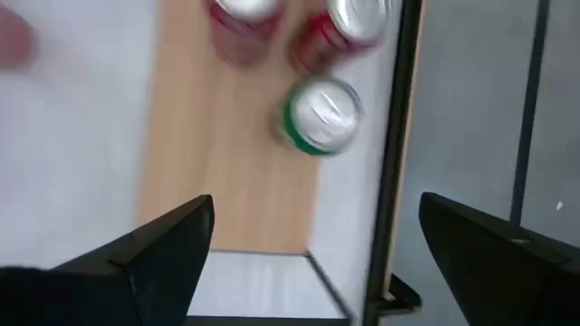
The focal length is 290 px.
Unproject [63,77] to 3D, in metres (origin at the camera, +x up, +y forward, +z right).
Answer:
(0.099, 0.334, -0.258)

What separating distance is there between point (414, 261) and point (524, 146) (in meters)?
0.775

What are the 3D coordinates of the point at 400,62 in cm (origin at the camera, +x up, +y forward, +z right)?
(14.0, 40.4, 15.4)

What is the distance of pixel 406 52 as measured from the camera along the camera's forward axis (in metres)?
0.401

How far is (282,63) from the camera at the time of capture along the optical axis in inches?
13.35

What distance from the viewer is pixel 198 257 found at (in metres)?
0.093

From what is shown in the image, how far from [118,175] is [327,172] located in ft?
0.867

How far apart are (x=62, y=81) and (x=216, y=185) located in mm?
214

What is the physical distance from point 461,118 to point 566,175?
2.325 ft

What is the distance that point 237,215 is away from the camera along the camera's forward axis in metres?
0.341

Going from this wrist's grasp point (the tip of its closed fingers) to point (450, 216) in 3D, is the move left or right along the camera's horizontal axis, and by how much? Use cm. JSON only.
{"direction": "right", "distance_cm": 3.8}

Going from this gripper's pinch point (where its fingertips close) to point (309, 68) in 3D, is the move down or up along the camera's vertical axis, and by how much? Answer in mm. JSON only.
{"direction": "up", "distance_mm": 121}

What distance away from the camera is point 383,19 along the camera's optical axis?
24.0cm

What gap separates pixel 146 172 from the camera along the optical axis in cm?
31.4

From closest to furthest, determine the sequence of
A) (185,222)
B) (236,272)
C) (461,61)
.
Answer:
(185,222) → (236,272) → (461,61)

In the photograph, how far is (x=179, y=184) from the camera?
32.5cm

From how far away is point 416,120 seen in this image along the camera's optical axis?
1239 mm

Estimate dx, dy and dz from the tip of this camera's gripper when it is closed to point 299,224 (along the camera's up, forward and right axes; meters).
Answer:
(-0.055, 0.250, 0.003)

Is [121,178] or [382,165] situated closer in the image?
[121,178]

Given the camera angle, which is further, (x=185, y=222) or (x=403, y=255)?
(x=403, y=255)

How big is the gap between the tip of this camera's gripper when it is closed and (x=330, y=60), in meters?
0.205

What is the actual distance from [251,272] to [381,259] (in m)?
0.186

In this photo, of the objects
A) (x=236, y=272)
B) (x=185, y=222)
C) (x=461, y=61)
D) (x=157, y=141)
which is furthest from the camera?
(x=461, y=61)

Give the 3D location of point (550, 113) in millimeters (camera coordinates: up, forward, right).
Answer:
(247, 1424, 1284)

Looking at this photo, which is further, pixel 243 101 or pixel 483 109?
pixel 483 109

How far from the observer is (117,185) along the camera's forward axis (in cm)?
35.3

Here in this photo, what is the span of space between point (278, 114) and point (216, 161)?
90 mm
